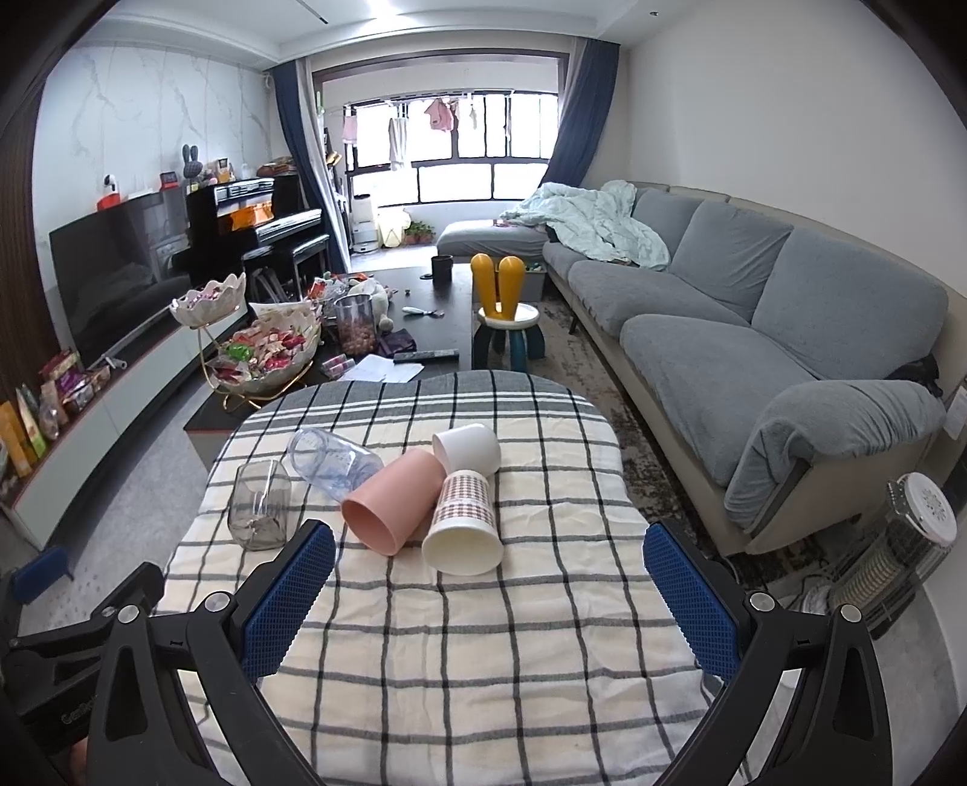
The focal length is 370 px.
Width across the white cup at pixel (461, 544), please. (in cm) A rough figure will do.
6 cm.
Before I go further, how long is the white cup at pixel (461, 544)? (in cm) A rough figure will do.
10 cm.
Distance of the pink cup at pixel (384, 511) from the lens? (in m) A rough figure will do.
0.32 m.
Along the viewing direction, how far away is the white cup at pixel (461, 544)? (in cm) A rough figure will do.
32 cm.
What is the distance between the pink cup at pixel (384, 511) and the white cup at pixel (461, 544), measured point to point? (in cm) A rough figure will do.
8 cm.
